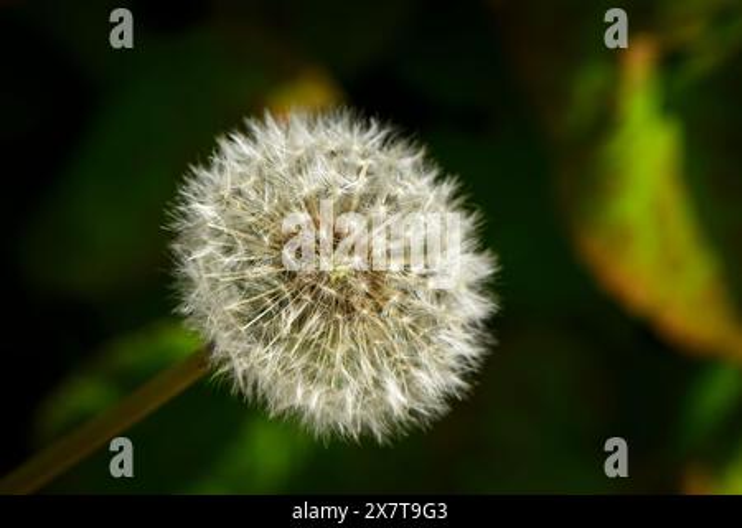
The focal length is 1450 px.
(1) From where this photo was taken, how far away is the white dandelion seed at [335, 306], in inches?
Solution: 7.1
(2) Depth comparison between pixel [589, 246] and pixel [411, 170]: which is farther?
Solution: pixel [589, 246]
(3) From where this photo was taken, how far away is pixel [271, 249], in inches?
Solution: 7.2
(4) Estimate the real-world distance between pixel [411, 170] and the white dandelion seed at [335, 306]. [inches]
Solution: 0.9
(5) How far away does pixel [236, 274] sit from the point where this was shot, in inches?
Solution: 7.2
